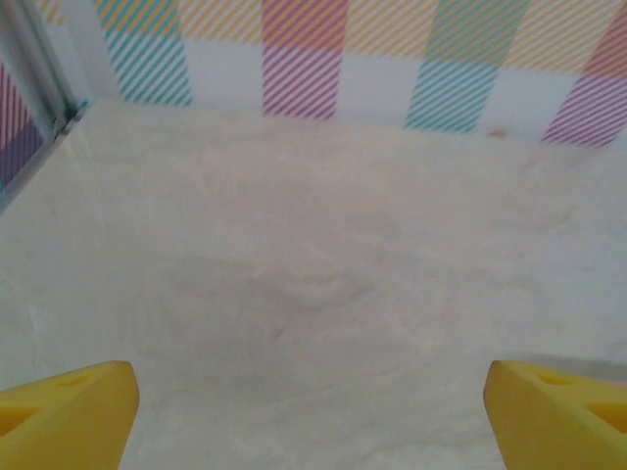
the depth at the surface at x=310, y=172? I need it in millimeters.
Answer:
Around 402 mm
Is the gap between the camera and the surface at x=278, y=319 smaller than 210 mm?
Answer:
No
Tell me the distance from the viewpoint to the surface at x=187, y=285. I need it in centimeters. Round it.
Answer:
Around 30 cm
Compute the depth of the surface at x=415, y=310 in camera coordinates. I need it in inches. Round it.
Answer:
Around 12 in
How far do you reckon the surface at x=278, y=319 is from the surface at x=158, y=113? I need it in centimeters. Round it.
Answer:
Around 31 cm
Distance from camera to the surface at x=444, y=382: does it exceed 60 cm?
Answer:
No
